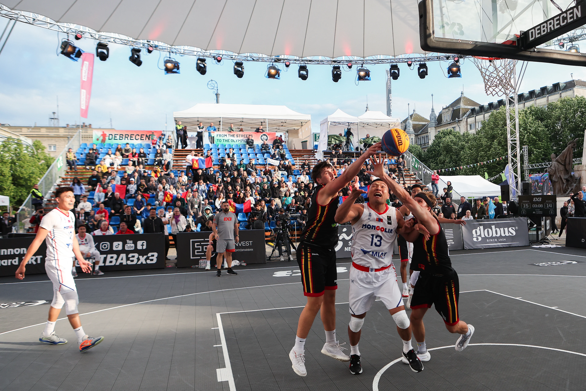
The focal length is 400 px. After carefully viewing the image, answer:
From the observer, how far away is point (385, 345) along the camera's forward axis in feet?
16.4

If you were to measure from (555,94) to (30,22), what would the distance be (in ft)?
260

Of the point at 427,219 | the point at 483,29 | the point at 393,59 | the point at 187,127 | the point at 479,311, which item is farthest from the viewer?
the point at 187,127

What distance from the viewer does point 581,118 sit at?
4259cm

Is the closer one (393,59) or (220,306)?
(220,306)

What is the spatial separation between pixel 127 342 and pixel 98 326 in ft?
3.86

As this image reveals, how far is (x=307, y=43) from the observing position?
49.5 feet

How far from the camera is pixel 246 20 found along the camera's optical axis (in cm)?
1349

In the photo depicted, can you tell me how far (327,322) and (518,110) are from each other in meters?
55.4

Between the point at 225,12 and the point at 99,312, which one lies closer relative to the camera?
the point at 99,312

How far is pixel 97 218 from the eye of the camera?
13766mm

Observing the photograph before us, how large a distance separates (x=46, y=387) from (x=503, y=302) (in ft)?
22.3

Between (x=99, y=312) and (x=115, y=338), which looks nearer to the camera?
(x=115, y=338)

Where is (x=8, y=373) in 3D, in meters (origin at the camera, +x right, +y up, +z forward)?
(-3.17, -1.98, 4.44)

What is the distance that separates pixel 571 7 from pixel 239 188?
14197mm

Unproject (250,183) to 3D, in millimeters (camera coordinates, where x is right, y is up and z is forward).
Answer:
(-2022, 568, 18906)

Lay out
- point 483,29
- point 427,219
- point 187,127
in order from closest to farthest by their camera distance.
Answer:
point 427,219 < point 483,29 < point 187,127

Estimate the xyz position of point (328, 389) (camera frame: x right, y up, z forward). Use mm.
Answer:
(337, -1865, 3832)

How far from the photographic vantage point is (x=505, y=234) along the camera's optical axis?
15.3 metres

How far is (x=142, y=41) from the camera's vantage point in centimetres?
1517

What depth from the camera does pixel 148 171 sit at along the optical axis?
63.6 feet

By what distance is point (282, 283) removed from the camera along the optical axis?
9664mm

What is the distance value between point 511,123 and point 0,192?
45.8m
